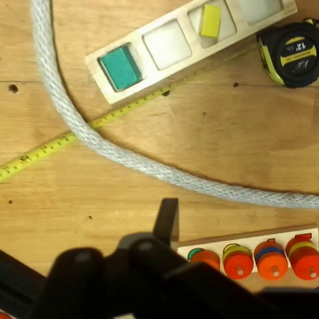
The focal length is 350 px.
depth reading for the point at (58,268): 106 mm.
camera depth of the point at (88,231): 452 mm.
the point at (75,181) observed depth: 430 mm.
line length the point at (53,57) to the point at (118,111): 83 mm.
dist the point at (132,161) to the point at (75,181): 80 mm.
the point at (132,161) observed depth: 396 mm.
